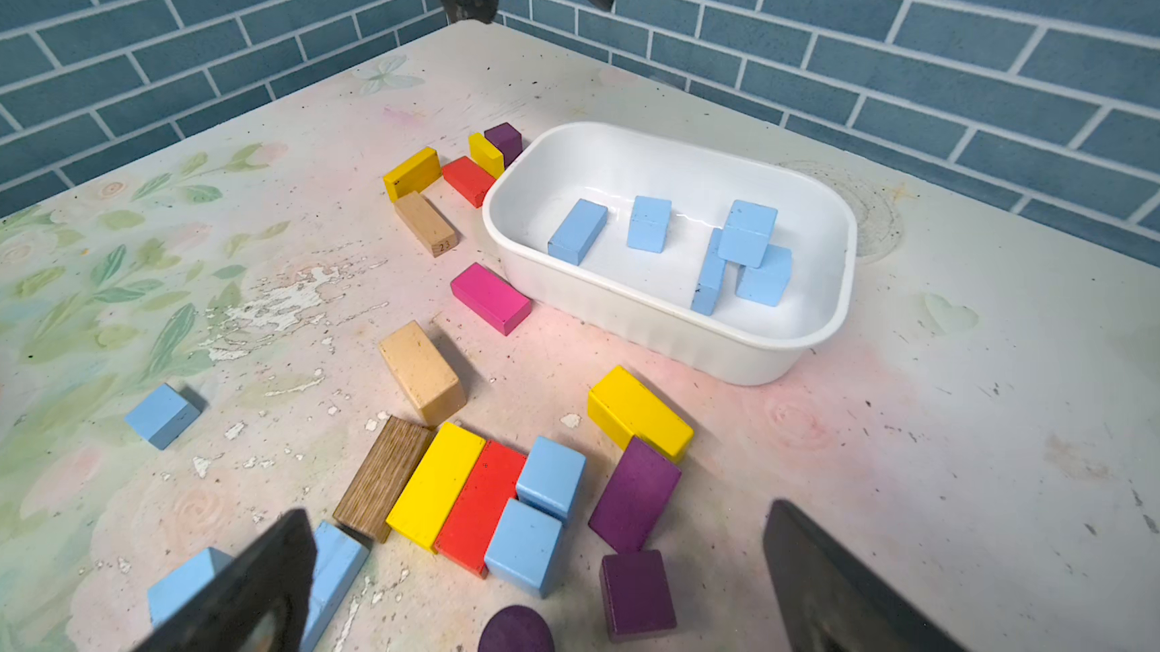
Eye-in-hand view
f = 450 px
To fit around the yellow block at [424, 505], the fingers should spread 28 mm.
From the camera's viewpoint, the farther of the yellow block at [424, 505] and the blue block at [164, 415] is the blue block.
The range from the camera to the white tub at [725, 337] is 266 mm.
